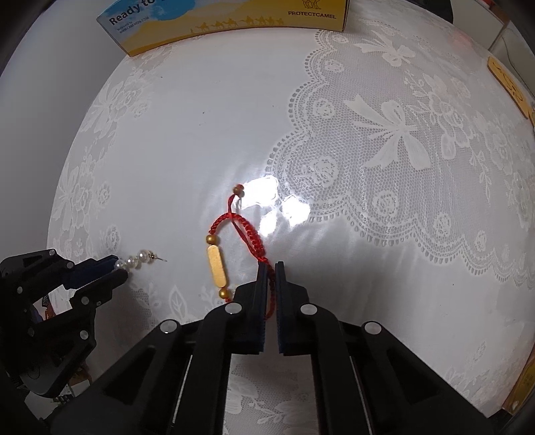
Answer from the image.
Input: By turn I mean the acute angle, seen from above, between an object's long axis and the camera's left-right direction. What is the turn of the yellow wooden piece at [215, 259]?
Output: 74 deg
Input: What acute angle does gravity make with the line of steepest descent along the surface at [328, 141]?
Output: 90 deg
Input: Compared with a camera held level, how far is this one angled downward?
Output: 78 deg
